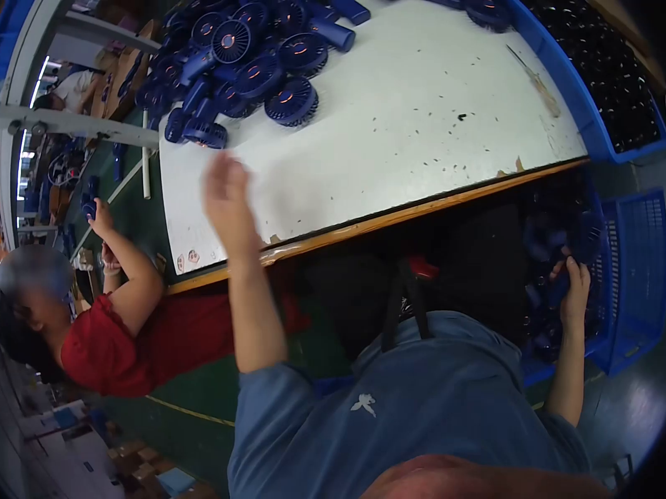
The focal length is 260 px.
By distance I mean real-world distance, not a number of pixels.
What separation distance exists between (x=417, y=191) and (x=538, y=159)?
0.21m

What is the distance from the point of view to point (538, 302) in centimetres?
59.4

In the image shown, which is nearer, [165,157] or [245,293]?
[245,293]

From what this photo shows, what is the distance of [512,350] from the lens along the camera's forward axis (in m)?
0.37

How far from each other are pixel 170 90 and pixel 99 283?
38.42 inches

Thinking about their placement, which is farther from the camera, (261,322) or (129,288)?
(129,288)

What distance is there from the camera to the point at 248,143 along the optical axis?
42.8cm

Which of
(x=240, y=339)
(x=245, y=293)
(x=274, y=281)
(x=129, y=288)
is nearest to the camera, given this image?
(x=245, y=293)

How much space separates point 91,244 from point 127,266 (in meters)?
0.87

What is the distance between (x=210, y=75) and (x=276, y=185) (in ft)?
0.94

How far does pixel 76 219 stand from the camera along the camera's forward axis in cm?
104.8

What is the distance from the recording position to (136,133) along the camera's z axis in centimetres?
46.6

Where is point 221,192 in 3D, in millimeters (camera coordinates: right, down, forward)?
(-135, -70, 288)

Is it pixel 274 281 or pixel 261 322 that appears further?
pixel 274 281

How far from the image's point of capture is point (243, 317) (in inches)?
13.59

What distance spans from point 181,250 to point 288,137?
344 mm

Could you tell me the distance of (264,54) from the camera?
0.35 meters

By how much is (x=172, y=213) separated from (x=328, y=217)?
39.1 cm

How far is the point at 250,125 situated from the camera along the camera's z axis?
426mm

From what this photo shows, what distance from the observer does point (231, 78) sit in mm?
359

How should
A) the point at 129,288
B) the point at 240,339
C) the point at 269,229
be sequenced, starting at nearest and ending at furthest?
the point at 240,339, the point at 269,229, the point at 129,288

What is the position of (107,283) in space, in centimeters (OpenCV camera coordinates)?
(-77.3, 12.1, 62.6)

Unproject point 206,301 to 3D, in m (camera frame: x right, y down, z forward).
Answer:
(-0.362, 0.153, 0.667)
